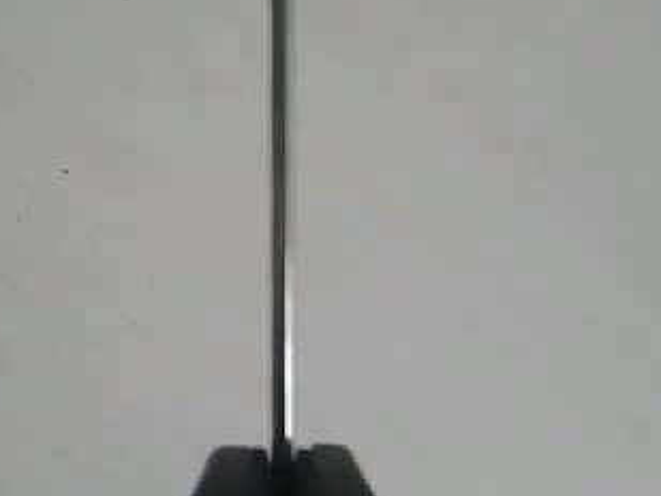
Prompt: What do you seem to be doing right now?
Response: Holding a thin metal rod

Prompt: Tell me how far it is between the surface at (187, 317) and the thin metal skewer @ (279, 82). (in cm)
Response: 7.1

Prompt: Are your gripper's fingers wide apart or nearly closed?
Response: The fingers are nearly closed.

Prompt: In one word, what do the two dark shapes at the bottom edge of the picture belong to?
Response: Gripper

